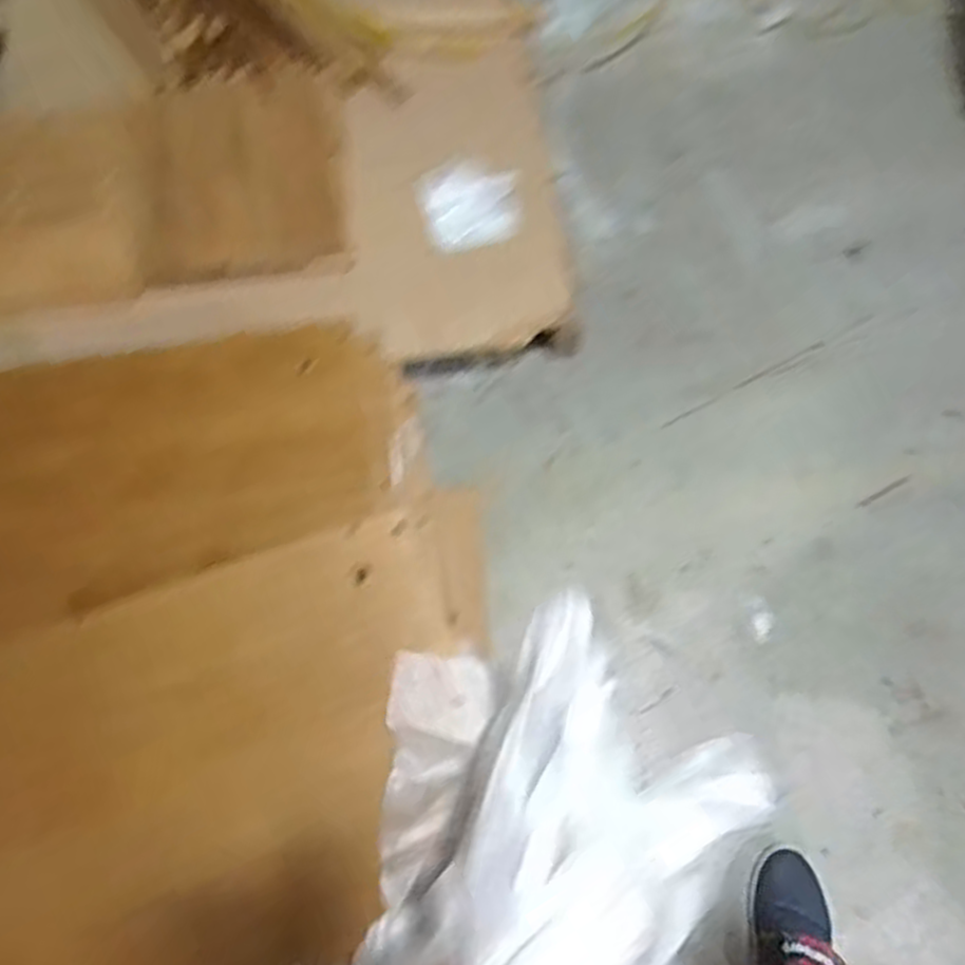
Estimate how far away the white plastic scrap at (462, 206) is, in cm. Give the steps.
Endpoints: (418, 205), (521, 205)
Real size ~ 15.4 cm
Size in pixels = 521 - 418 = 103 px
Focal length ~ 840 px
Distance from the camera = focal length * real size / size in pixels = 840 * 15.4 / 103 = 125.6 cm
